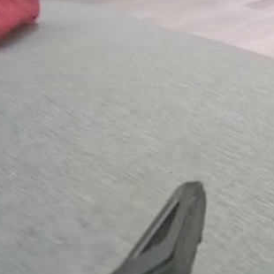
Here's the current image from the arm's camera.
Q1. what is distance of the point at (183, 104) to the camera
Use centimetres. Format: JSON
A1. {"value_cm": 26}

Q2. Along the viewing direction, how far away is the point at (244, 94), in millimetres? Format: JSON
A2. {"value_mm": 274}

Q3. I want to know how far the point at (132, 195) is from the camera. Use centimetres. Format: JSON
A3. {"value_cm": 19}

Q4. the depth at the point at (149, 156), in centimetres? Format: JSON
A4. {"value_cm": 22}

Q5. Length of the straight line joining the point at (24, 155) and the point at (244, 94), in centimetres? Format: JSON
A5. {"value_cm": 13}

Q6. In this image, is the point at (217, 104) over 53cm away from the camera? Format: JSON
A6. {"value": false}

